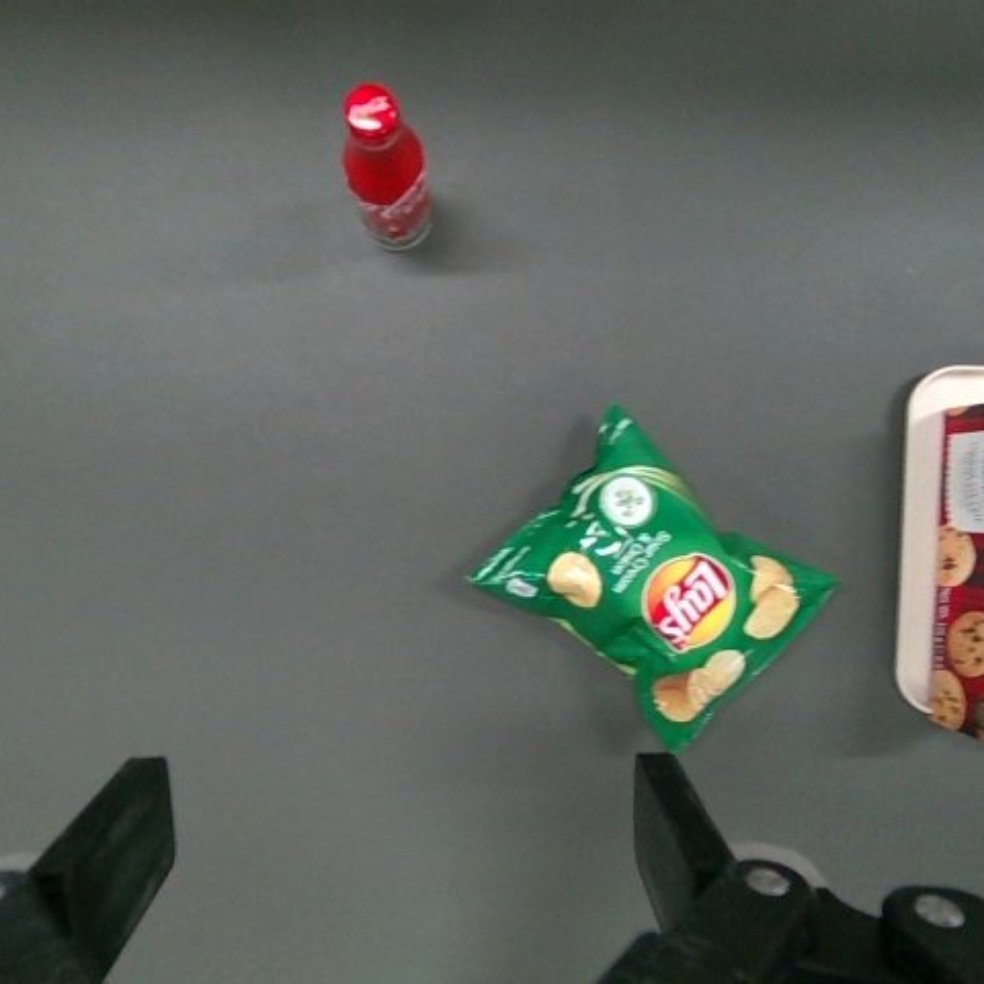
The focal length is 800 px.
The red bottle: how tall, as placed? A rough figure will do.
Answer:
18 centimeters
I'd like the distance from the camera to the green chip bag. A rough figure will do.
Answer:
53 centimeters
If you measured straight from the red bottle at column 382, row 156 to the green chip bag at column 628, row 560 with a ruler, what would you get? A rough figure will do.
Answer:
29 centimeters
